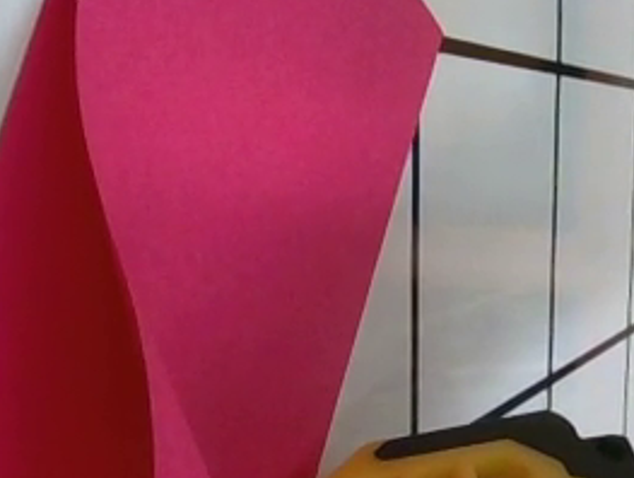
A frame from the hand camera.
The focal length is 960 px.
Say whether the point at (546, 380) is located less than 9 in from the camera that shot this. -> No
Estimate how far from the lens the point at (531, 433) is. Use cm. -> 17.9 cm
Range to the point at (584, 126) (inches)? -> 13.0 in
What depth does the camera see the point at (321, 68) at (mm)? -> 184 mm
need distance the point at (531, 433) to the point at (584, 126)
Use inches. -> 6.9 in
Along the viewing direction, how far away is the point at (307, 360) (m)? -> 0.184 m
